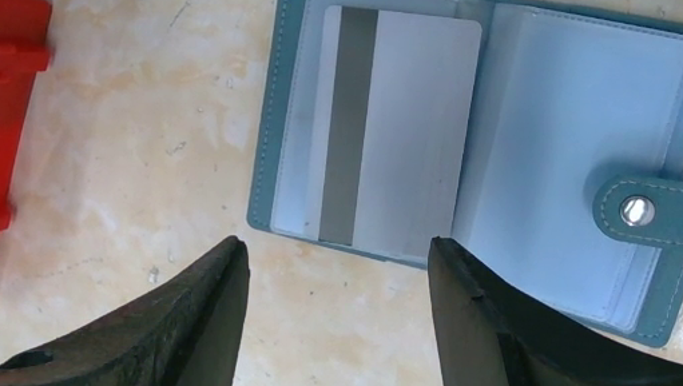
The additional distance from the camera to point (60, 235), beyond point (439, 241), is 153 millimeters.
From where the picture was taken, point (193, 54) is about 244 millimeters away.
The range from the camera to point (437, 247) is 139 millimeters.
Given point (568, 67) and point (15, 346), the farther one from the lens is point (15, 346).
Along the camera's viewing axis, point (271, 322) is 258 millimeters out.
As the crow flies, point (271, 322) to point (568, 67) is 161 millimeters.
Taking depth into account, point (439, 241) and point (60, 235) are 226 millimeters apart.
